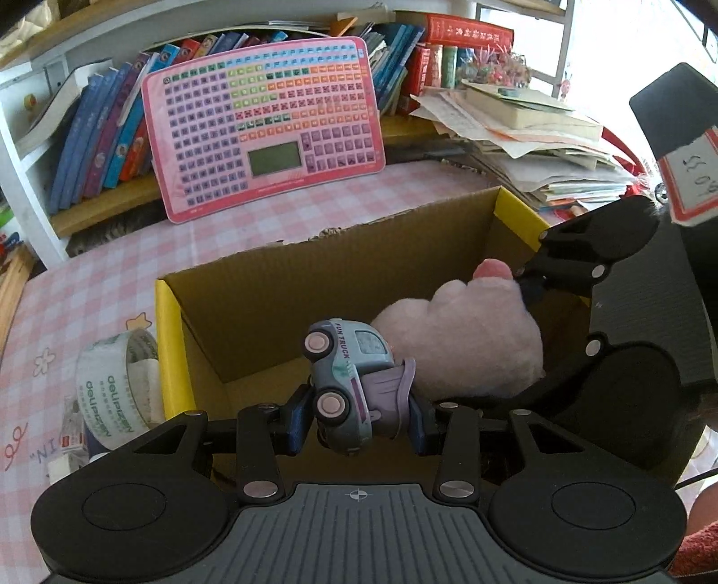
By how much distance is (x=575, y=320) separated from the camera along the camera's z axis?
196 mm

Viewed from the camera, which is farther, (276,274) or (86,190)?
(86,190)

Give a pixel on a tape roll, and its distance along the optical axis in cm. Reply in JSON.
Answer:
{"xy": [112, 387], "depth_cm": 15.9}

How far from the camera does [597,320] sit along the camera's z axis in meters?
0.110

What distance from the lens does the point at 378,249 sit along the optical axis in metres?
0.213

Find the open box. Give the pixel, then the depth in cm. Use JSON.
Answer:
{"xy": [171, 342], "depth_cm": 13.9}

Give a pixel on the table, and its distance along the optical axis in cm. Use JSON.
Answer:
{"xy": [90, 279], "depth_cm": 32.8}

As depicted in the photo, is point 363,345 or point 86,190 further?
point 86,190

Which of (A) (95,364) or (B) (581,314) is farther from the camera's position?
(B) (581,314)

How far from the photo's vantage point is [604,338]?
0.103 metres

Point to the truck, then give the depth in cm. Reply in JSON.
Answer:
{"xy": [348, 382], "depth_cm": 12.6}

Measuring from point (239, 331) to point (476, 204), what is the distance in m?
0.187

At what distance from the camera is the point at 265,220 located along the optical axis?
0.391 m

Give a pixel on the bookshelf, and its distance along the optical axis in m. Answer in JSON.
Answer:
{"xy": [108, 202], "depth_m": 0.377}

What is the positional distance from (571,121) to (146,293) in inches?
25.18

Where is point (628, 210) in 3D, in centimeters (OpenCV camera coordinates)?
(13.2, -4.9, 12.1)

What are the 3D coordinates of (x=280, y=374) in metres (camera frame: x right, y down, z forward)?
(-0.063, 0.051, 0.255)

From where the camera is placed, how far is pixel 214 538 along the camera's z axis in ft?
0.144

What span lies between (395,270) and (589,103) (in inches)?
50.29

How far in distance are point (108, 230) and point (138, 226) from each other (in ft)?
0.207

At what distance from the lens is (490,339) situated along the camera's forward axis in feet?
0.526

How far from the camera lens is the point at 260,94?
0.363 metres

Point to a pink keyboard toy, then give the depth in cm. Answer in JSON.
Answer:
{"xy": [265, 121], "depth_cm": 38.1}
